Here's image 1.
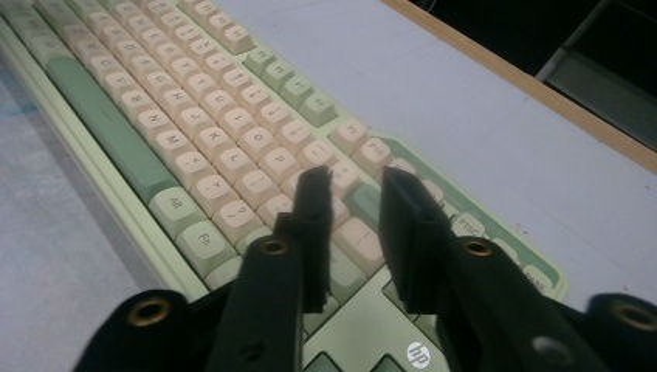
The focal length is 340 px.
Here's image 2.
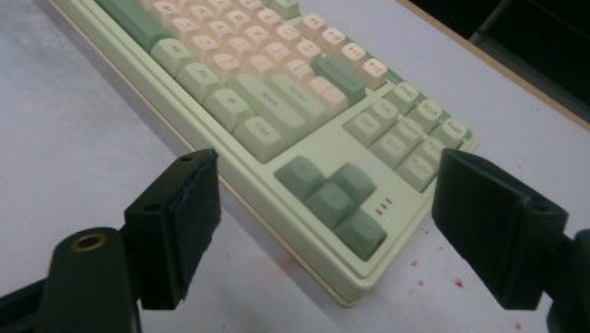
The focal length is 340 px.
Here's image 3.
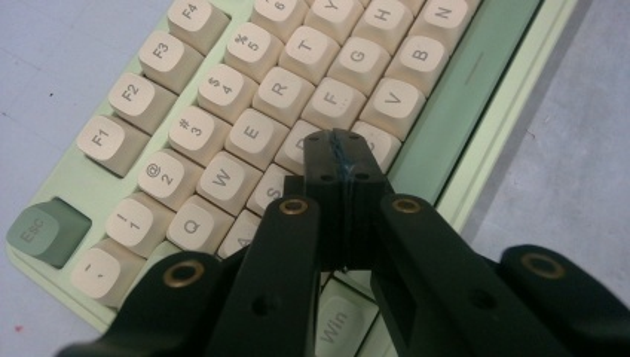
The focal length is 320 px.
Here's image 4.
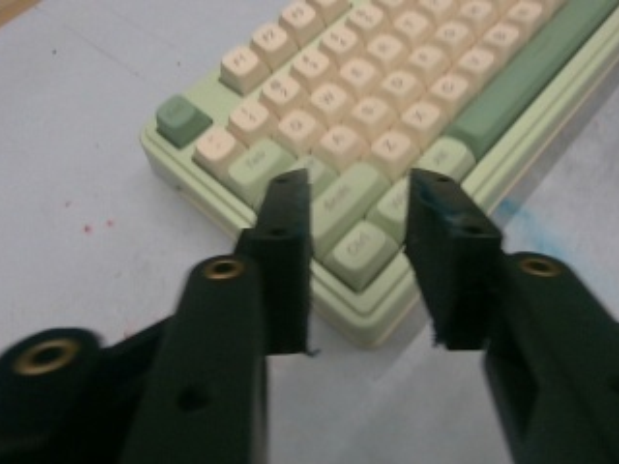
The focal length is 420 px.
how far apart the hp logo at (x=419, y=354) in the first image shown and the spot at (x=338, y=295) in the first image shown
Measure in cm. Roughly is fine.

4 centimetres.

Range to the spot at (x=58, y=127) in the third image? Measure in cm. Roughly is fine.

17 centimetres.

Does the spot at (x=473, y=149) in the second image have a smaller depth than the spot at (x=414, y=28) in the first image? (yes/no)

Yes.

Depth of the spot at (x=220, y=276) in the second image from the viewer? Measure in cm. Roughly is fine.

14 centimetres.

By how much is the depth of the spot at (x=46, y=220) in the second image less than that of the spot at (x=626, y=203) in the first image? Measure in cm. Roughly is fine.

14 centimetres.

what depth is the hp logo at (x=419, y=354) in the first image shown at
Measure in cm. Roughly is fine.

14 centimetres.

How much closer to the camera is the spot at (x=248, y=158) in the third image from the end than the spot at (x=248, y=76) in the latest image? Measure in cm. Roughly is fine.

3 centimetres.

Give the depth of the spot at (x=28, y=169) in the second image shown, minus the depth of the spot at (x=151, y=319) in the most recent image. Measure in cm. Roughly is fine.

-3 centimetres.

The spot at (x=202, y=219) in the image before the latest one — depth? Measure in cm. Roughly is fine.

11 centimetres.

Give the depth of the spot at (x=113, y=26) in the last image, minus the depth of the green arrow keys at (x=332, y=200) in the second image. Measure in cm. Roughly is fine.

15 centimetres.

